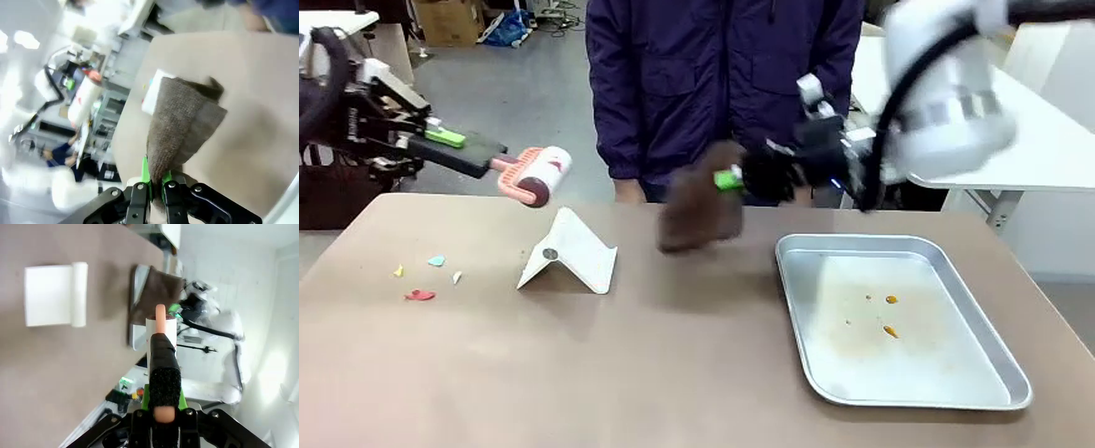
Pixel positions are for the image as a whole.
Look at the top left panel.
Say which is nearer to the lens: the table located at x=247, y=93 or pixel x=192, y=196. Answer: Pixel x=192, y=196 is closer.
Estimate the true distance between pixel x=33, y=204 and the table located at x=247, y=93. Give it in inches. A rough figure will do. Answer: 143 inches or so.
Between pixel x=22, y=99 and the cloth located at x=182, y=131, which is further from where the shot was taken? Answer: Pixel x=22, y=99, I'd say.
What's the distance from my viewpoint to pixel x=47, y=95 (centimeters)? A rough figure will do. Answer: About 54 centimeters from the camera.
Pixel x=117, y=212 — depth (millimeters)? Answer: The camera is 89 millimeters from pixel x=117, y=212.
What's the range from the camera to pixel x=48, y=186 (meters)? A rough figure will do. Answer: Estimated at 0.60 meters.
